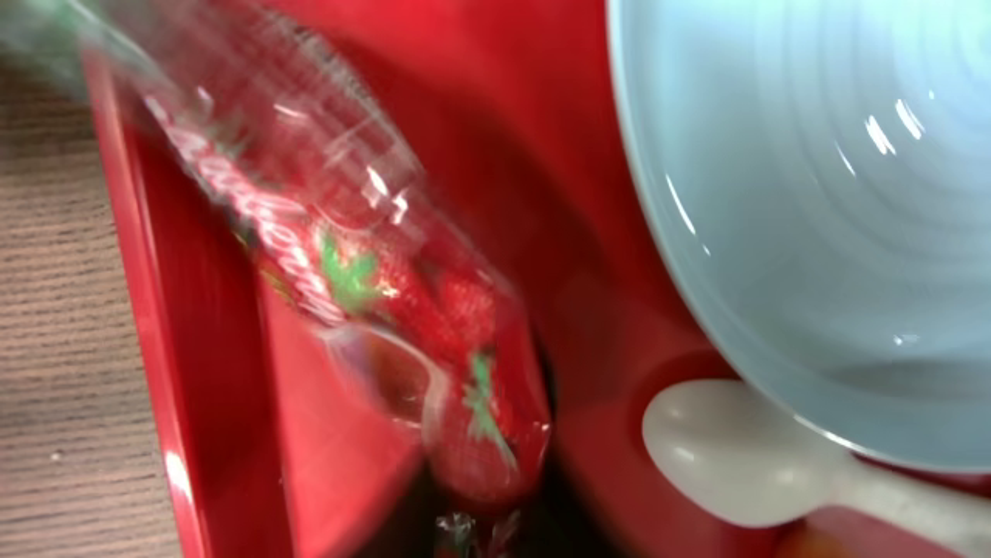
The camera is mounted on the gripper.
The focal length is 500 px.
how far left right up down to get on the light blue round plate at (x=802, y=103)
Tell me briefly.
6.4 cm to the right and 6.0 cm up, then it's aligned.
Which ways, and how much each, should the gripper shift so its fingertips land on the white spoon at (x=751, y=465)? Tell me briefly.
Move the gripper 6.0 cm to the right, 1.6 cm down and 1.4 cm forward.
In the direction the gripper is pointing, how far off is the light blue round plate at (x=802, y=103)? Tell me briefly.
3.7 cm ahead.
